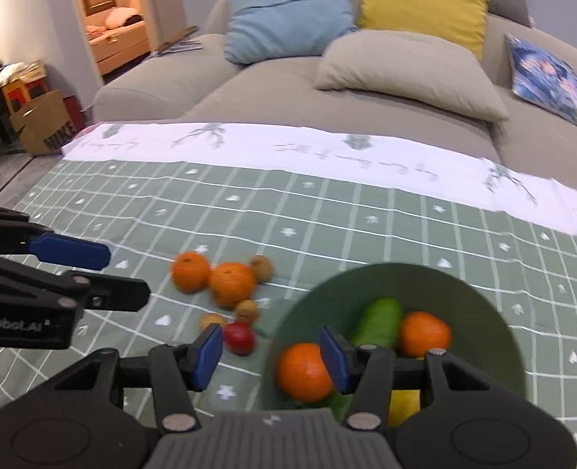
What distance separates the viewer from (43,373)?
0.25 m

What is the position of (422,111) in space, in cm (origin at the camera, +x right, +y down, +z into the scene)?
(29.1, -27.1, 60.6)

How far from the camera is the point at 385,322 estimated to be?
0.772ft

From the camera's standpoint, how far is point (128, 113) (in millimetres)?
718

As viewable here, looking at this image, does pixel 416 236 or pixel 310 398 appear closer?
pixel 310 398

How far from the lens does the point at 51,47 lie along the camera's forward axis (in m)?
1.42

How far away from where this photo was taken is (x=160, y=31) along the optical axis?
228.5 centimetres

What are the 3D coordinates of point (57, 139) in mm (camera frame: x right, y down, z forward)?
(-1401, -615, 1494)

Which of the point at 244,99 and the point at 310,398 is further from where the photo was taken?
the point at 244,99

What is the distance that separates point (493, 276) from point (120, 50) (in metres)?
3.73

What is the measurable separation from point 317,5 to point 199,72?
0.45m

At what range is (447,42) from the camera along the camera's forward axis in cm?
72.3

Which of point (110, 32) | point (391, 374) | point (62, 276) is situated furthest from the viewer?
point (110, 32)

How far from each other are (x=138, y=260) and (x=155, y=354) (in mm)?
317

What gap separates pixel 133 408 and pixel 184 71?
850 mm

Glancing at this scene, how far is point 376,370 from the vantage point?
0.08 m

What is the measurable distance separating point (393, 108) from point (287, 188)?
1.132 ft

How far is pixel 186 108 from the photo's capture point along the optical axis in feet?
2.41

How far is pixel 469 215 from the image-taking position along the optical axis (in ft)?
1.29

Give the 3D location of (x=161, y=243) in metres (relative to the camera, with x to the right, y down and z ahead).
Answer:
(-0.163, 0.010, 0.385)

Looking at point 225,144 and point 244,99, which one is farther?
point 244,99

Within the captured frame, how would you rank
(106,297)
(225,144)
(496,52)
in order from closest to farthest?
(106,297) → (225,144) → (496,52)

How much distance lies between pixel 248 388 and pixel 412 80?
0.65m
